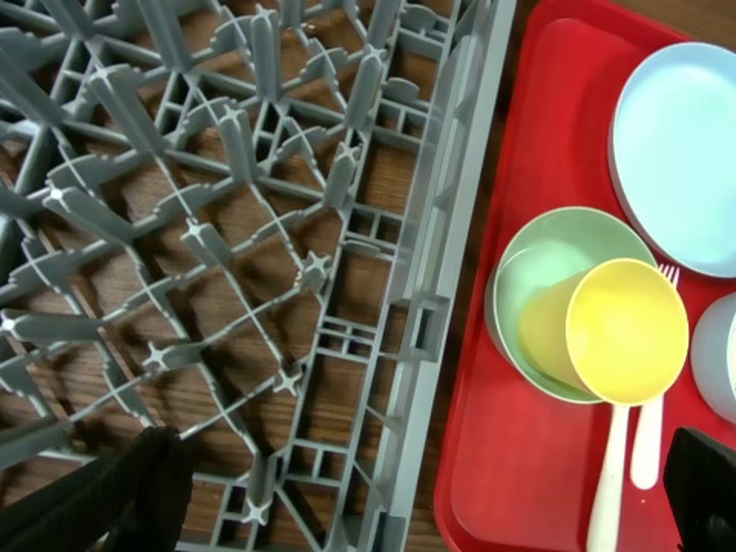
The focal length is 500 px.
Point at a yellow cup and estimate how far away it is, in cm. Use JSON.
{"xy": [603, 328], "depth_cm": 32.0}
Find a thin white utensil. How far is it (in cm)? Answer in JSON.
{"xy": [644, 469], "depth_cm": 34.5}
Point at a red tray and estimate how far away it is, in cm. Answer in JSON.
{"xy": [525, 439], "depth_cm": 33.2}
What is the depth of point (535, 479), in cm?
33.1
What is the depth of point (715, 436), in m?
0.374
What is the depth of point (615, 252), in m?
0.325
